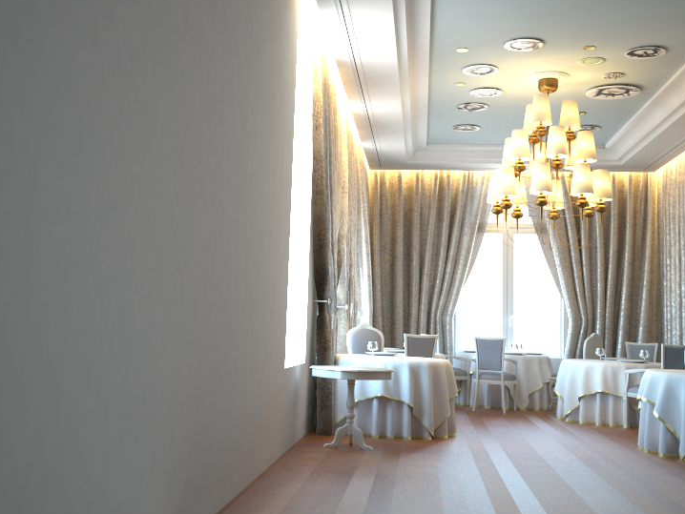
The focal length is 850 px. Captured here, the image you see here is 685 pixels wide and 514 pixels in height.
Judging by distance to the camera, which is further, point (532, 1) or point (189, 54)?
point (532, 1)

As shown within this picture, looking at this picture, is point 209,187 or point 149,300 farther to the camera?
point 209,187

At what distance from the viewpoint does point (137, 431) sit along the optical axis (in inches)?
144

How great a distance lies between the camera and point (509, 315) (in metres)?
15.6

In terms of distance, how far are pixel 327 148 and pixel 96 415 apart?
20.8ft

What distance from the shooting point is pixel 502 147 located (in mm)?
14386

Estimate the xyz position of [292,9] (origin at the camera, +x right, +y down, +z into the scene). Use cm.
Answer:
(-45, -224, 755)

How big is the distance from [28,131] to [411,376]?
23.3 feet

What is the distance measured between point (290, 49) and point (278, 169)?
123cm

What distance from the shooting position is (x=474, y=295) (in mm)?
22034

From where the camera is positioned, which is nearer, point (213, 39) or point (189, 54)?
point (189, 54)

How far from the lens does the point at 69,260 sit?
2.87 metres

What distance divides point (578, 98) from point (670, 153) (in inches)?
113

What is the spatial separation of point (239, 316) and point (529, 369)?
8737 millimetres

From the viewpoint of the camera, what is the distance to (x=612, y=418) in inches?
454

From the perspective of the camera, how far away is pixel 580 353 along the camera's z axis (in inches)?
585

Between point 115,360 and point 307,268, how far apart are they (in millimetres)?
5769

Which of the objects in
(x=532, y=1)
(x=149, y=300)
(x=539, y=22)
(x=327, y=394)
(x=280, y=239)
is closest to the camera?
(x=149, y=300)

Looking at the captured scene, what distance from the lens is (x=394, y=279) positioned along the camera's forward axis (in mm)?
15311

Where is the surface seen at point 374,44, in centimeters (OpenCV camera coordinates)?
(33, -219, 867)

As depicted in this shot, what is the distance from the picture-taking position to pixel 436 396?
9432 mm

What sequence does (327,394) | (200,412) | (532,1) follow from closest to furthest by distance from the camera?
(200,412) < (532,1) < (327,394)

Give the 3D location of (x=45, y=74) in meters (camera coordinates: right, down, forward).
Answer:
(-0.95, -0.58, 2.63)
